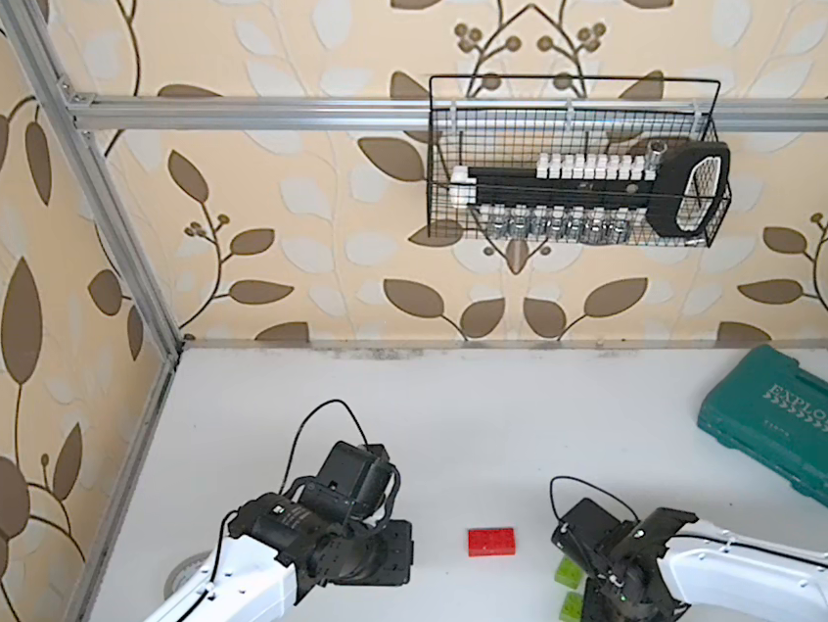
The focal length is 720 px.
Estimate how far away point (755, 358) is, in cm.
114.8
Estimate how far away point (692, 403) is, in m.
1.142
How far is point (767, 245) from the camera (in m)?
1.111
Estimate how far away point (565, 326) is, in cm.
124.2
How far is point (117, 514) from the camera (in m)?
1.082
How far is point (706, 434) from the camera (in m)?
1.097
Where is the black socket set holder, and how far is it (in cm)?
(676, 189), 85.1 cm
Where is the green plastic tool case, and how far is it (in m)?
(806, 431), 1.050 m
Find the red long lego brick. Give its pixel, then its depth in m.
(484, 542), 0.973 m
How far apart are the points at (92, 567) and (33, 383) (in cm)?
29.1
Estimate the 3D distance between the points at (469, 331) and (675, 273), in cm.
35.5
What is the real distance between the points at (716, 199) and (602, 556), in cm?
45.5
